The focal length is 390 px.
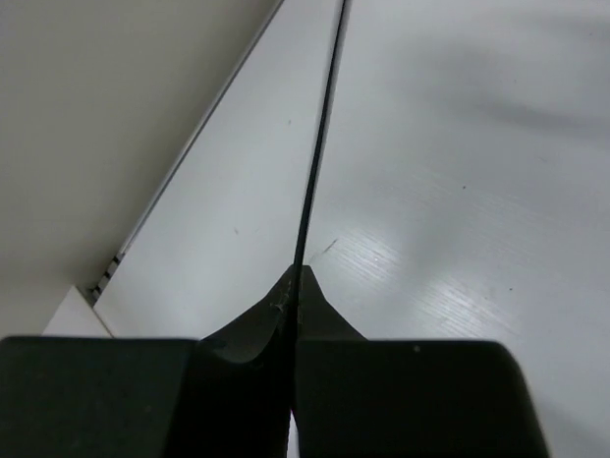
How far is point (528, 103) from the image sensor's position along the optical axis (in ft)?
1.286

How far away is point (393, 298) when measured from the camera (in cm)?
40.5

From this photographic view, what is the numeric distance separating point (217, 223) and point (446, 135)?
327 millimetres

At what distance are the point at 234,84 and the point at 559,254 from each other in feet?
1.702

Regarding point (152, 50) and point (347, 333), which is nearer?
point (347, 333)

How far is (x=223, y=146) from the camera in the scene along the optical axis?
0.597 metres

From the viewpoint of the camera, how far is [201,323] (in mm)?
519

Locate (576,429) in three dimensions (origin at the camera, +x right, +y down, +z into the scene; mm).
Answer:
(218, 162, 303)

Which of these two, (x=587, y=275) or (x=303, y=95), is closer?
(x=587, y=275)

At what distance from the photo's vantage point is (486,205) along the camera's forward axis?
0.385 meters

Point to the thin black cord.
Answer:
(316, 168)

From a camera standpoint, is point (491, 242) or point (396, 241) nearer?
point (491, 242)

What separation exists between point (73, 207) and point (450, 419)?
68.3 cm

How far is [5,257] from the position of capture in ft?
1.869

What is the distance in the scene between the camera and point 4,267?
1.885 ft

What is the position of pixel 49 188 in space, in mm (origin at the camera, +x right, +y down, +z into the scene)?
(-371, -59, 564)

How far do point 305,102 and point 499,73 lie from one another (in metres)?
0.249

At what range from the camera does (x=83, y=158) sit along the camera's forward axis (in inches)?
22.74
